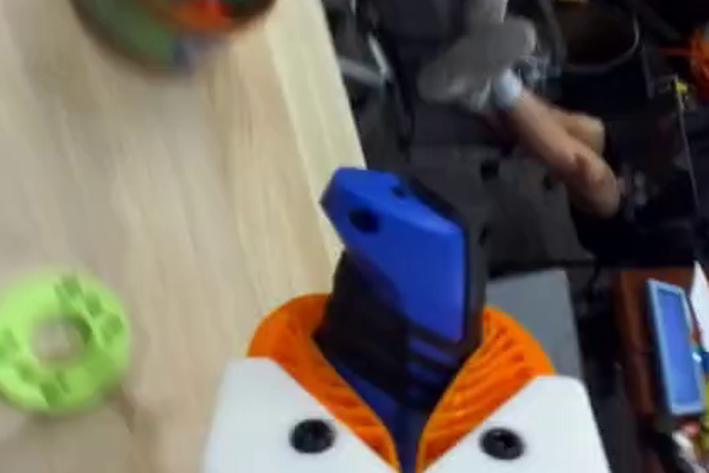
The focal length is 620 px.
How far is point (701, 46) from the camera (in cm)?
266.7
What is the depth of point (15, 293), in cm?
38.2
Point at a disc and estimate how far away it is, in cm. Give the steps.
Location: (51, 340)
Opposite edges: (50, 271), (50, 414)
Apparent span = 414 − 271 = 143 px
True span ≈ 9.2 cm
Depth = focal length × true span / apparent span = 620 × 9.2 / 143 = 39.9 cm
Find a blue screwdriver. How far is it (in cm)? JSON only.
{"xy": [398, 286], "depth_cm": 15.8}
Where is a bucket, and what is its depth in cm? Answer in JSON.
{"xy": [179, 0], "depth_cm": 42.5}
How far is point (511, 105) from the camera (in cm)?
152.2
